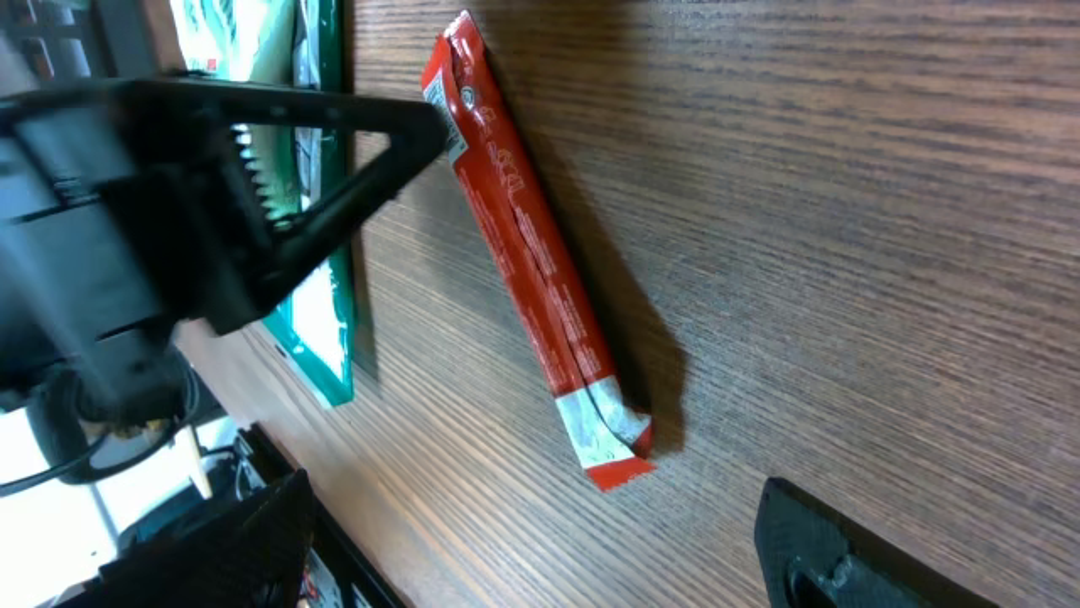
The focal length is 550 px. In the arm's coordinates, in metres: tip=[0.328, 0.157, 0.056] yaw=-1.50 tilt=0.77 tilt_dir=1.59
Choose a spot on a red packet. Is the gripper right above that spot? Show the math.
Red packet: pixel (610, 429)
Where the gripper would land: (723, 364)
Gap right in the picture ≈ -0.022 m
Gap up in the picture ≈ -0.023 m
Picture right, in the arm's axes = (cos(yaw), sin(yaw)) = (cos(-1.50), sin(-1.50)) = (0.071, -0.997)
Picture up, in the arm's axes = (-sin(yaw), cos(yaw)) = (0.997, 0.071)
Move = gap right · picture right + gap up · picture up = -0.022 · (0.071, -0.997) + (-0.023) · (0.997, 0.071) = (-0.024, 0.020) m
New position = tip + move = (0.328, 0.157) + (-0.024, 0.020) = (0.304, 0.177) m
Distance to move = √((-0.024)² + 0.020²) = 0.031 m
Lined up (within 0.02 m)? 0.031 ≥ 0.02, so no
